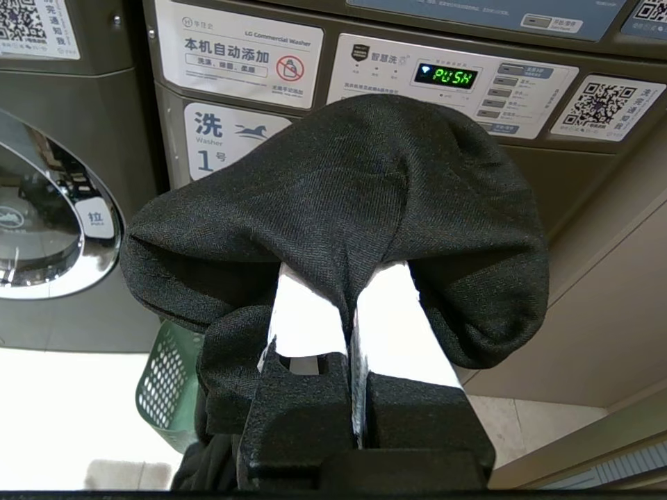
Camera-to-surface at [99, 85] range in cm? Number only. 57.7
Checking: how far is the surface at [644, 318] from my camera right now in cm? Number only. 98.0
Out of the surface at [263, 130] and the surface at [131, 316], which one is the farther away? surface at [131, 316]
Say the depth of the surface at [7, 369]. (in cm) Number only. 113.1
